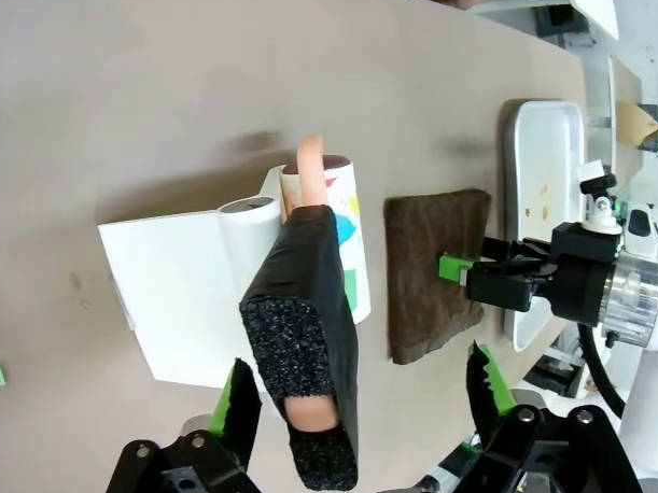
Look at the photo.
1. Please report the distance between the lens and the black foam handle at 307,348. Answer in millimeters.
About 97 mm from the camera.
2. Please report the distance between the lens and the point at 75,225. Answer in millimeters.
About 181 mm from the camera.
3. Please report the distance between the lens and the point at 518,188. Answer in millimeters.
About 440 mm from the camera.
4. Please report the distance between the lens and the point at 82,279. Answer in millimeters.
About 187 mm from the camera.
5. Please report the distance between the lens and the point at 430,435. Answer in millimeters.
About 461 mm from the camera.
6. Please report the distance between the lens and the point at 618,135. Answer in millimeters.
About 1417 mm from the camera.
